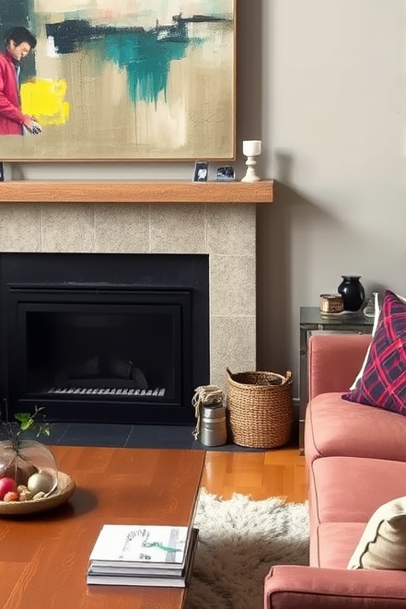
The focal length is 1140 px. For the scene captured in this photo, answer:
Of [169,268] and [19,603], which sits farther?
[169,268]

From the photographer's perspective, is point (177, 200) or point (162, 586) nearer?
point (162, 586)

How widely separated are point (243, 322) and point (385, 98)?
3.99ft

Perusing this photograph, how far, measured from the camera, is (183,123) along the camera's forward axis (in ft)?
17.1

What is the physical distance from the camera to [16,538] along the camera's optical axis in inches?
120

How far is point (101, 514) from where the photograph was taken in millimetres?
3234

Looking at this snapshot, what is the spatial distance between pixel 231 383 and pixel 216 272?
52 cm

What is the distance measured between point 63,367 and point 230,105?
1513mm

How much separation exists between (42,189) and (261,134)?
1.05m

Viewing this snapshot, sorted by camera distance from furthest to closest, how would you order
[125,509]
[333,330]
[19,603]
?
[333,330], [125,509], [19,603]

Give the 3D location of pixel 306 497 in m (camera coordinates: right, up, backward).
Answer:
(0.39, -0.74, -4.50)

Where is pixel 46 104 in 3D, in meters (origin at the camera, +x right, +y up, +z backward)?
(-0.74, 0.94, -5.27)

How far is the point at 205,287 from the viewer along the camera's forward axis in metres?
5.35

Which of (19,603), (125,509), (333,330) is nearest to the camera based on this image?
(19,603)

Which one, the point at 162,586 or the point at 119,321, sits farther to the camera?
the point at 119,321

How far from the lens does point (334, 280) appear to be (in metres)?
5.37

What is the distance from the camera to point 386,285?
5.35 m

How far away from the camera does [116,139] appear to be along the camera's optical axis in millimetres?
5263

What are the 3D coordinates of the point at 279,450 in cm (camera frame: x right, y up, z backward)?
(34, -65, -515)

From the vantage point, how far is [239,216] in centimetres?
521

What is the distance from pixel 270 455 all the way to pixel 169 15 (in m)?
2.04

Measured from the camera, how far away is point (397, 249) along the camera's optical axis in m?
5.31

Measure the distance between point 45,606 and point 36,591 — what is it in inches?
3.4
